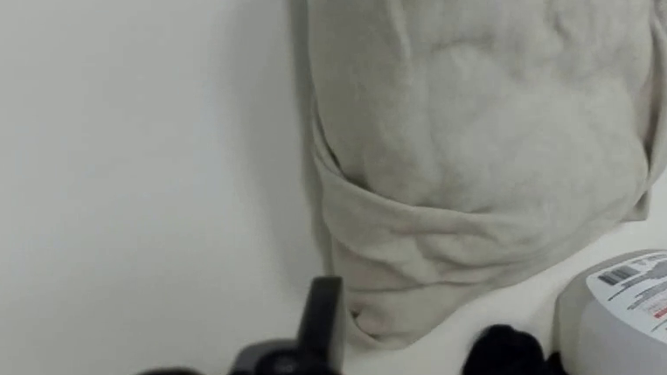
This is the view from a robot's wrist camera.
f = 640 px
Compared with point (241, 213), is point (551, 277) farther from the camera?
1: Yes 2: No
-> 1
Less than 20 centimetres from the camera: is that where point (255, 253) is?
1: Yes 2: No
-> 2
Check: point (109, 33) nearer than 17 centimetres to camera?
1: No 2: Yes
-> 1
